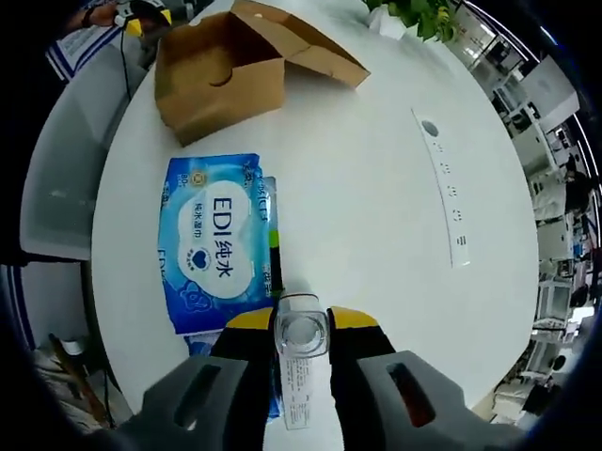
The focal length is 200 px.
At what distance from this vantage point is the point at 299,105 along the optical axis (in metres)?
0.259

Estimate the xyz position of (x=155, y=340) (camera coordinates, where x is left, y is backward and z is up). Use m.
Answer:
(0.190, -0.170, -0.154)

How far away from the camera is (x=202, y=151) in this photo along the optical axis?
22.8 centimetres

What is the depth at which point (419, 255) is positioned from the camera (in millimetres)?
231

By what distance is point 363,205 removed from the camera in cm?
23.6

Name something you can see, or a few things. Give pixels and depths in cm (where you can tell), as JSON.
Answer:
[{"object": "small clear bottle", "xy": [301, 331]}, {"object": "box", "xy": [235, 65]}, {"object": "white power strip", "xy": [448, 187], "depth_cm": 26.1}]

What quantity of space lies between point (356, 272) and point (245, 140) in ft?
0.706

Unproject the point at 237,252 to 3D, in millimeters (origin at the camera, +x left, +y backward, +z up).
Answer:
(58, -172, -27)

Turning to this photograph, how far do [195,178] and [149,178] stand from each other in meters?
0.111

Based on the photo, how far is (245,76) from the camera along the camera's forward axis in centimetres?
16.9

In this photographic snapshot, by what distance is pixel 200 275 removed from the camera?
0.528 feet

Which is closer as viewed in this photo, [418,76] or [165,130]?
[165,130]

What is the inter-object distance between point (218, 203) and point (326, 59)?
213mm

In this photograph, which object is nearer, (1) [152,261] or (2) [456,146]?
(1) [152,261]

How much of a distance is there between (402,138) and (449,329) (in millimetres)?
317

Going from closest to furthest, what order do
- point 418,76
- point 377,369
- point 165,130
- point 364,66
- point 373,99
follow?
1. point 377,369
2. point 165,130
3. point 373,99
4. point 364,66
5. point 418,76

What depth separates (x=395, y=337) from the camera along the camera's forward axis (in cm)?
20.6

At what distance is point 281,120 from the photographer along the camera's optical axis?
25.0cm
